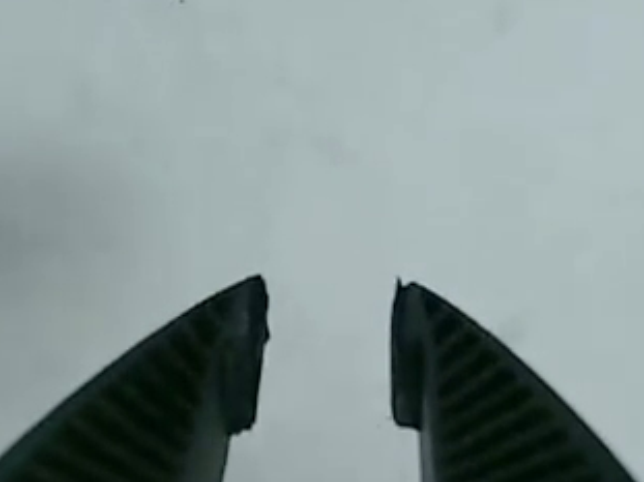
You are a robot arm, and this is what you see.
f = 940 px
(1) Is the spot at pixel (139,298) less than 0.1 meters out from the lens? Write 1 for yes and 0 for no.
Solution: 0
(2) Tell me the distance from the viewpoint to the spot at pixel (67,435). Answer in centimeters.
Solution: I'd estimate 10.2 centimeters.
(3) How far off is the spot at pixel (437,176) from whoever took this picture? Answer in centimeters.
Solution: It's 20.9 centimeters away.
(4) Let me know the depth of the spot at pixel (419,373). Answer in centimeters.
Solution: It's about 12.2 centimeters away.
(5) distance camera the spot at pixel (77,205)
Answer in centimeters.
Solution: Approximately 20.3 centimeters.
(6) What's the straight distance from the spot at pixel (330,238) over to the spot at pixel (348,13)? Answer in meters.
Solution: That's roughly 0.050 meters.
